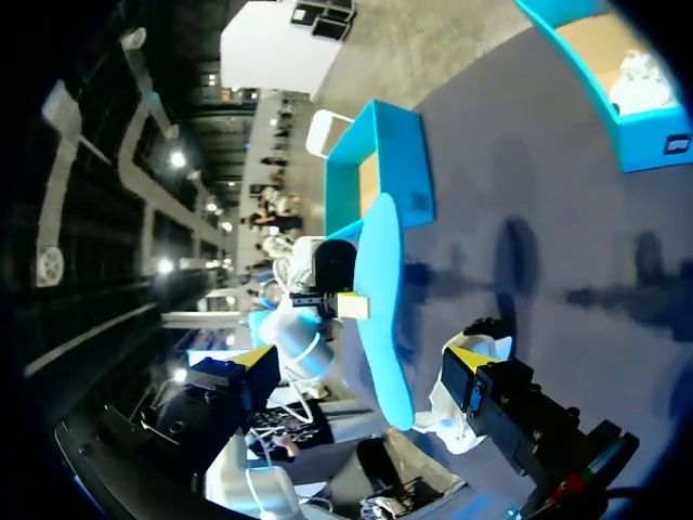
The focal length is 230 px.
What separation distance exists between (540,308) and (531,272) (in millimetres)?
59

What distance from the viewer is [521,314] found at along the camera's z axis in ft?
0.98

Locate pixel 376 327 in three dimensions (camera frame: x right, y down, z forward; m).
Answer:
(0.014, 0.059, 0.213)

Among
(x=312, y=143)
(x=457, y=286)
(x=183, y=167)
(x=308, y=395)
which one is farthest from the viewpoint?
(x=183, y=167)

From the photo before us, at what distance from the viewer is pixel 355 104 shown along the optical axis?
259.0 centimetres

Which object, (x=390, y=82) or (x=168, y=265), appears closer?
(x=390, y=82)

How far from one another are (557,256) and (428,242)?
11.88 inches

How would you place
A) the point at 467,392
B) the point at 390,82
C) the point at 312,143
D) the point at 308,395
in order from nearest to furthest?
the point at 467,392, the point at 312,143, the point at 390,82, the point at 308,395

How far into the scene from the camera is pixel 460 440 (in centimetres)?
29.9

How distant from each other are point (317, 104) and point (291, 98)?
1.85 meters

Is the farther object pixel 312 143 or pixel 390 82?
pixel 390 82

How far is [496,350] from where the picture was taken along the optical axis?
30.7cm

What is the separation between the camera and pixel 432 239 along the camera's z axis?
19.56 inches

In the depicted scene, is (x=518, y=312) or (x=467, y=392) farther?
(x=518, y=312)

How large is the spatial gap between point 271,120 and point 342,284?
7.43 m

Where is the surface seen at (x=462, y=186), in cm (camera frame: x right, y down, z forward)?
(20.2, -15.9, 40.5)

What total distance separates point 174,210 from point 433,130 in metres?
7.71

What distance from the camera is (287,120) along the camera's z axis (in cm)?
572.0

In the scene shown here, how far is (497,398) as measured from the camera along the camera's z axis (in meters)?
0.06

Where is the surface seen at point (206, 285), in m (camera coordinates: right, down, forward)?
(-4.805, 0.587, 5.862)

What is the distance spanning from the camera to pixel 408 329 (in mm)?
580

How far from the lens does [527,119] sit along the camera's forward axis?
0.800 feet

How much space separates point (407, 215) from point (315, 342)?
0.32m
